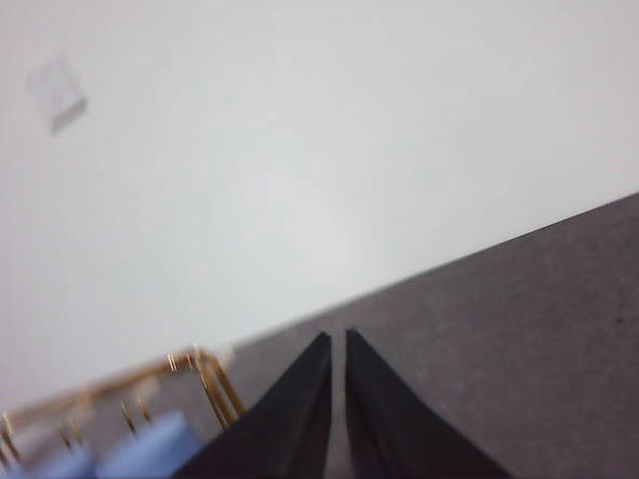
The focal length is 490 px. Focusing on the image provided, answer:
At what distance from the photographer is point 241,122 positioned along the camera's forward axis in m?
0.782

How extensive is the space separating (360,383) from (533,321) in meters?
0.452

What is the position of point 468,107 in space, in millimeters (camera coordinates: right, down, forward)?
(211, -187, 681)

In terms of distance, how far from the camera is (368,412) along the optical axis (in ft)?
0.279

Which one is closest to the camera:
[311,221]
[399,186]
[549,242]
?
[549,242]

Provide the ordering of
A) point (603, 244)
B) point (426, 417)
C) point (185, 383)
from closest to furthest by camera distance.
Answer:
point (426, 417) → point (603, 244) → point (185, 383)

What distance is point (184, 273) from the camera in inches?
35.07

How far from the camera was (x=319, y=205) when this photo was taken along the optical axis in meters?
0.787

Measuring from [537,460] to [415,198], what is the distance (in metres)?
0.458

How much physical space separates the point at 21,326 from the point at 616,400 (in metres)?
1.063

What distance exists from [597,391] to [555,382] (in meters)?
0.036

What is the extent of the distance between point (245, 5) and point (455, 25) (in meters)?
0.310

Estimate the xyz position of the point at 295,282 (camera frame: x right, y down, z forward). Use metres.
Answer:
(-0.041, 0.074, 0.838)

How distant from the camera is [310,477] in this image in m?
0.095

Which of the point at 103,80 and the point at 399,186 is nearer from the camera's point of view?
the point at 399,186

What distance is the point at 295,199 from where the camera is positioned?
0.795 meters

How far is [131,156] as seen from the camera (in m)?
0.849

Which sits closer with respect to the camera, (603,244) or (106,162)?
(603,244)

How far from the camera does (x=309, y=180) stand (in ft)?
2.556

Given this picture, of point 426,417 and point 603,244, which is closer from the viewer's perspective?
point 426,417

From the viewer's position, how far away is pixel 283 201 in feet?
2.628

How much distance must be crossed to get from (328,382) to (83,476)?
28.3cm

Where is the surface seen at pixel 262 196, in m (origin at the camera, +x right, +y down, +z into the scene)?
(-0.095, -0.072, 0.809)
